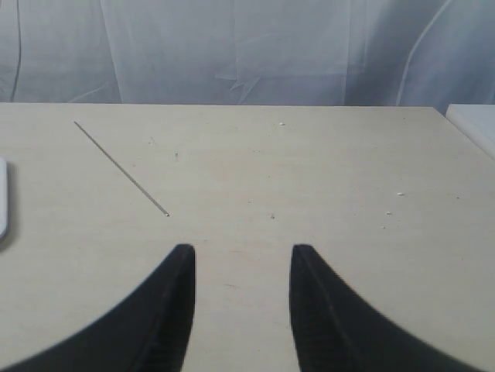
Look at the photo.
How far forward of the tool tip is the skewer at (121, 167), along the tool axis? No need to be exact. 0.37 metres
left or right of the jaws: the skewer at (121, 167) left
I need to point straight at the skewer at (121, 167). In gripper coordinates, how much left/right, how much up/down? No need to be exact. 0.16 metres to the left, then 0.10 metres down
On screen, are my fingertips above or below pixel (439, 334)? above
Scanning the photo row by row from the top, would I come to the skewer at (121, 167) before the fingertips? yes
